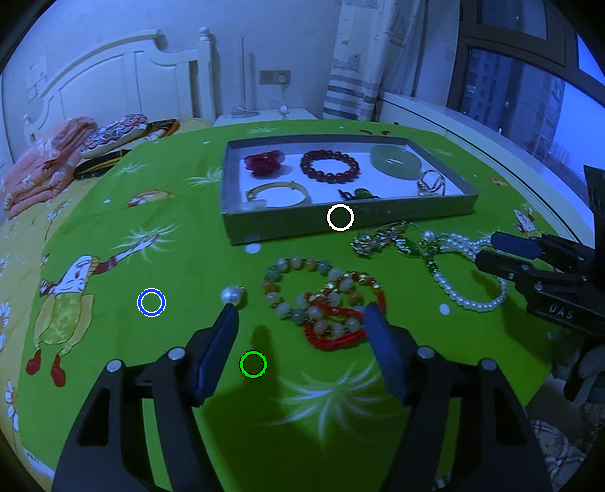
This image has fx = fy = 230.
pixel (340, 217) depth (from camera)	8 inches
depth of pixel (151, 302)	6 inches
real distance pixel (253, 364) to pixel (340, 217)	5 inches
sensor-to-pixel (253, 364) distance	5 inches
